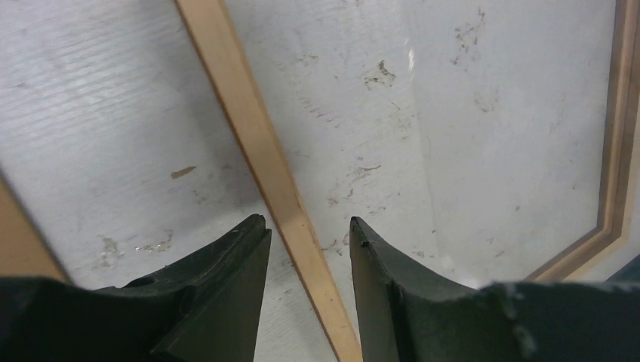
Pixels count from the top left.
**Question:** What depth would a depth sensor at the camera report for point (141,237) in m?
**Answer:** 0.167

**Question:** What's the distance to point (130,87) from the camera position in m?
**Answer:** 0.145

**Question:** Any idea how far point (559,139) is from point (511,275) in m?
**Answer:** 0.134

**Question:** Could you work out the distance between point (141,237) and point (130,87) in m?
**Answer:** 0.074

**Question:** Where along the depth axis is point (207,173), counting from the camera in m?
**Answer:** 0.170

